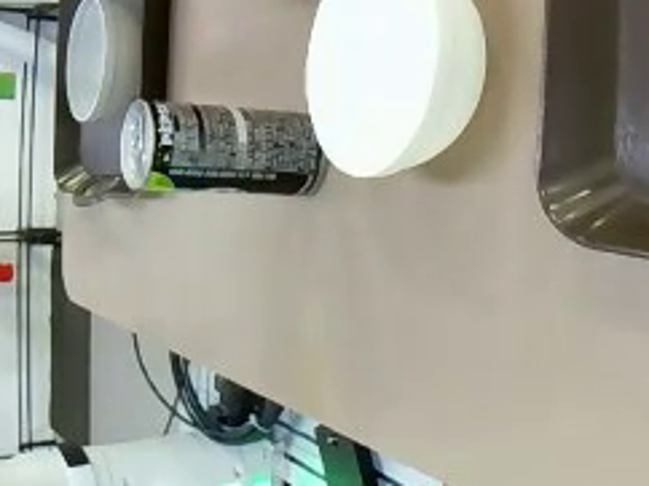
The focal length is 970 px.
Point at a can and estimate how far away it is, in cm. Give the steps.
Location: (175, 146)
Edge pixels: (221, 189), (224, 109)
Span in pixels = √((224 − 221)² + (189 − 109)²) = 80 px
Actual span ≈ 4.7 cm
Distance = focal length × actual span ÷ span in pixels = 970 × 4.7 ÷ 80 = 57.0 cm
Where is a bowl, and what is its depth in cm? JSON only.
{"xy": [398, 52], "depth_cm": 41.9}
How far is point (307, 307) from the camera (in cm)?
60.9
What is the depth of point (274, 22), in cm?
62.3
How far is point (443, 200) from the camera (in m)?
0.48
